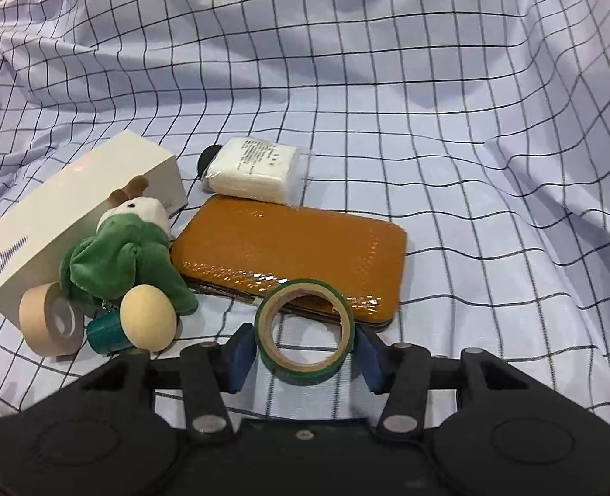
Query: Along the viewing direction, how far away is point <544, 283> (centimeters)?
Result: Around 17.8 cm.
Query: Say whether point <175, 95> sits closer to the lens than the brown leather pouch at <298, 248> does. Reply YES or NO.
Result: NO.
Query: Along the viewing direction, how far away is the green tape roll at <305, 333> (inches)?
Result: Around 6.9 in.
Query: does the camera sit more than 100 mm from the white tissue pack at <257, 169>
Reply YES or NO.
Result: YES.
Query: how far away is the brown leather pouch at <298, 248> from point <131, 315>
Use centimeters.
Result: Around 10.7 cm.
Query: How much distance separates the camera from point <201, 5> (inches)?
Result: Around 11.3 in.
